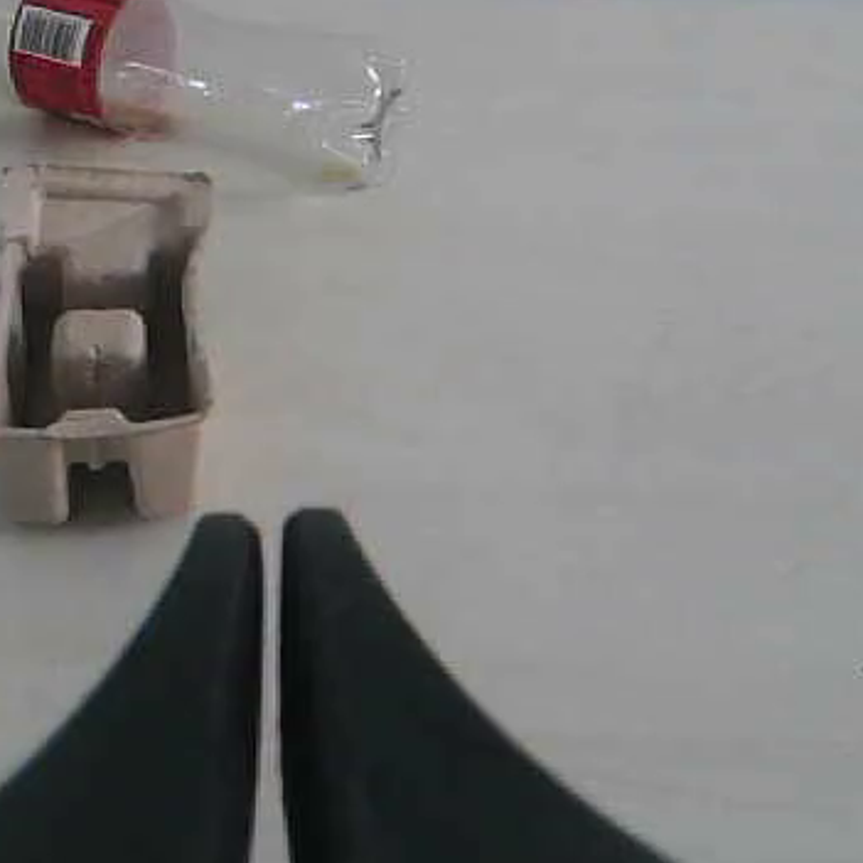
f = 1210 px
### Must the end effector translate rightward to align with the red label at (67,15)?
No.

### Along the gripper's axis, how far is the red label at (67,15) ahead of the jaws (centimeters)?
~41 centimeters.

